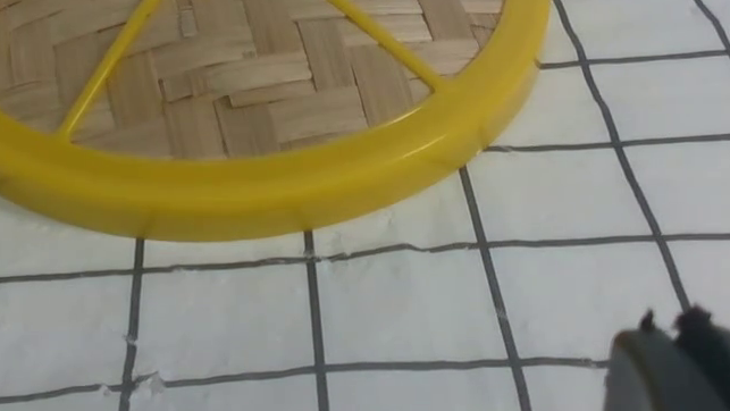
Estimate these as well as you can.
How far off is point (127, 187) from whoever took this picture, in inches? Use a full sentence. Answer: Point (127, 187) lies at roughly 11.1 in from the camera.
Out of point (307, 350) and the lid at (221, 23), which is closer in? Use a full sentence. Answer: For point (307, 350) versus the lid at (221, 23), closer to the camera is point (307, 350).
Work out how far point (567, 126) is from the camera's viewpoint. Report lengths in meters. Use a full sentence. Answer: Measured from the camera, point (567, 126) is 0.326 m away.
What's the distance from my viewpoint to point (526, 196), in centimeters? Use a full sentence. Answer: The range from the camera to point (526, 196) is 30.5 cm.
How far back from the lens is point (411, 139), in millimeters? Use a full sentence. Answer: The range from the camera to point (411, 139) is 295 mm.
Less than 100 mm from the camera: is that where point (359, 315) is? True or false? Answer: False.
